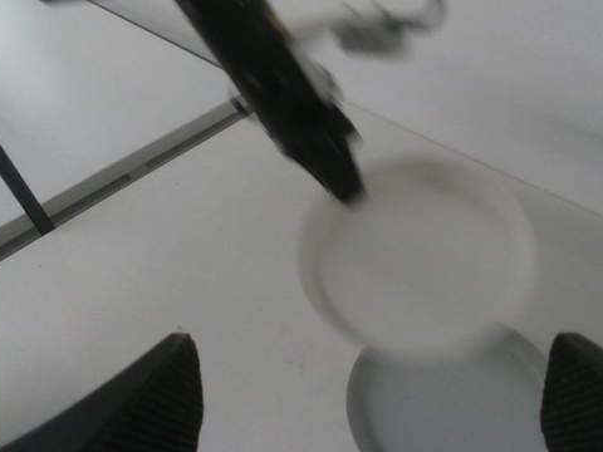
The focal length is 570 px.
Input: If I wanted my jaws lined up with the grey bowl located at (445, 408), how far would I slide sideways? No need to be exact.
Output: 8 centimeters right
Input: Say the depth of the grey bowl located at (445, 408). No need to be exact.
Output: 49 centimeters
